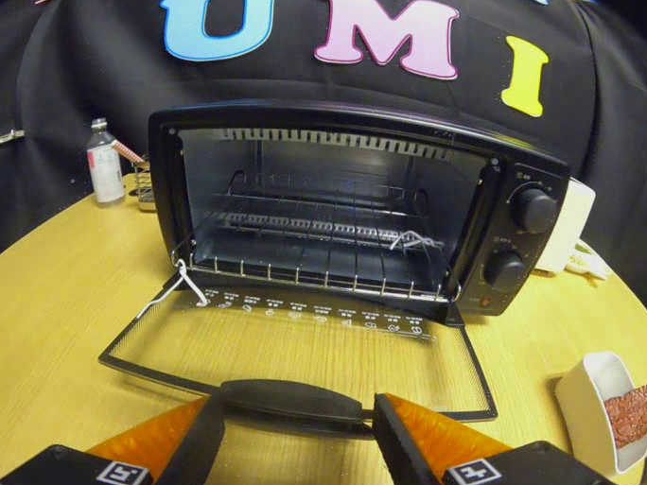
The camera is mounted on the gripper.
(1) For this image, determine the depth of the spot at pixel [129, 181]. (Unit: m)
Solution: It's 0.605 metres away.
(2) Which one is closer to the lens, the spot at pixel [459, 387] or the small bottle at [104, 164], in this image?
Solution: The spot at pixel [459, 387] is closer to the camera.
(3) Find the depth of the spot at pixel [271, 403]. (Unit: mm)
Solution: I'd say 147 millimetres.
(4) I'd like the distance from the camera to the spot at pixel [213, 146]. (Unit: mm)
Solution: The camera is 274 millimetres from the spot at pixel [213, 146].
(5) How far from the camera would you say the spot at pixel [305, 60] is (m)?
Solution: About 0.634 metres from the camera.
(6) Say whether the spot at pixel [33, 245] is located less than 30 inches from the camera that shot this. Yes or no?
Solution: yes
